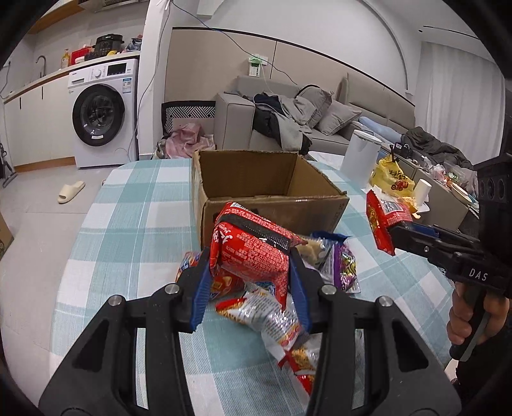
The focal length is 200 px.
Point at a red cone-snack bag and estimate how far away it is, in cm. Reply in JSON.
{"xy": [251, 247], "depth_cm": 10.5}
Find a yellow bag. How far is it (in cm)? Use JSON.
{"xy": [388, 176], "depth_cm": 90.6}
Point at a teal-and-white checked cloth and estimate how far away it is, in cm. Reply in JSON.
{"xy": [137, 230], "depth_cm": 33.3}
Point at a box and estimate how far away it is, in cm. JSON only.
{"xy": [278, 185], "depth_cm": 46.7}
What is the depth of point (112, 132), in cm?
135.0
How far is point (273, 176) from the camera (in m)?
0.449
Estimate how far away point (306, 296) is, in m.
0.073
